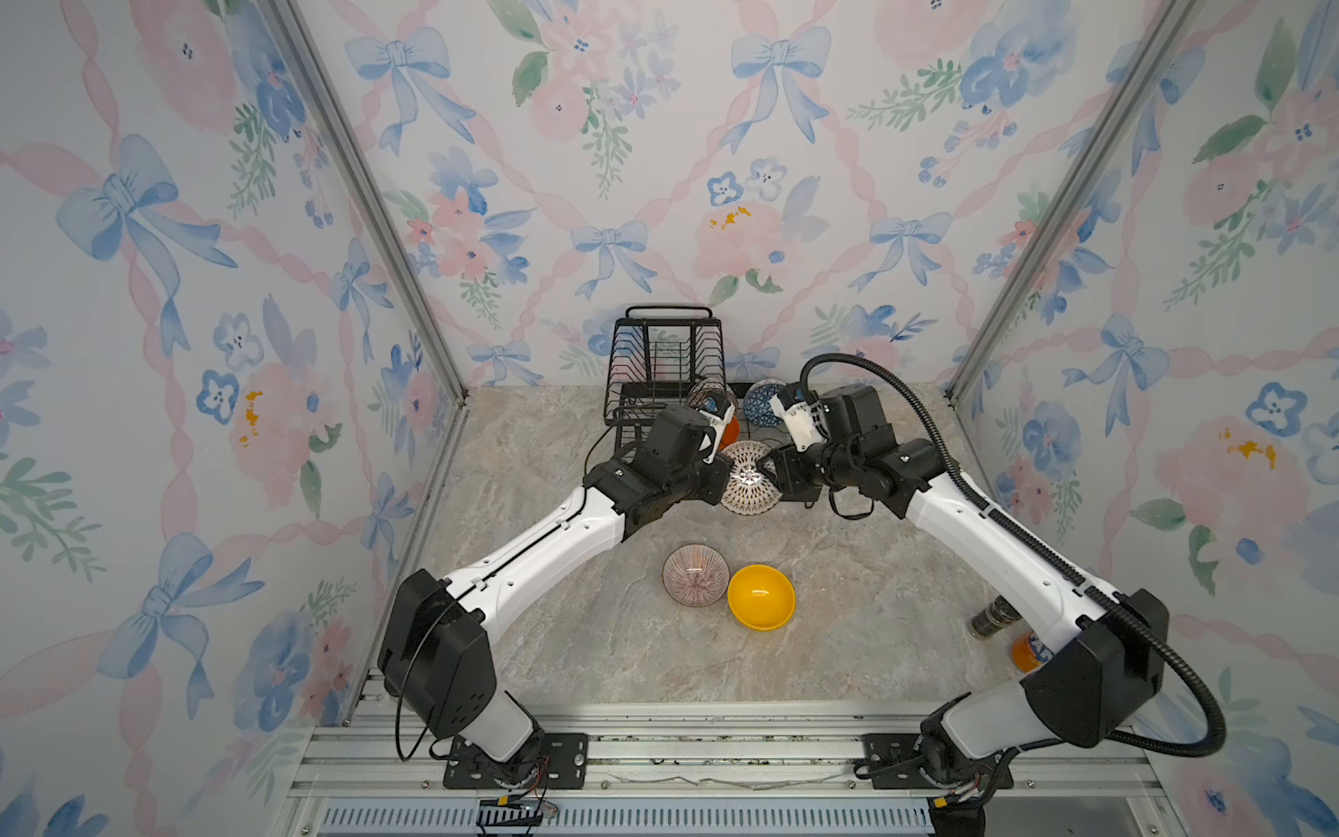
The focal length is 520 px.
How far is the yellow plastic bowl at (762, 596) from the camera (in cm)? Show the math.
Physical size ≈ 11.4 cm
Endpoints: (727, 596), (796, 596)
Size in the image = 796 - 727 = 69 px
Depth = focal length × physical size / size in the image = 520 × 11.4 / 69 = 85.9 cm
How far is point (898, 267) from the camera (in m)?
1.027
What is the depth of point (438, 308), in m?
1.087
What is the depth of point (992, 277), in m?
1.041
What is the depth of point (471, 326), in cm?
112.4
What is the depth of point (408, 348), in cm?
106.8
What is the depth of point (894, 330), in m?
1.143
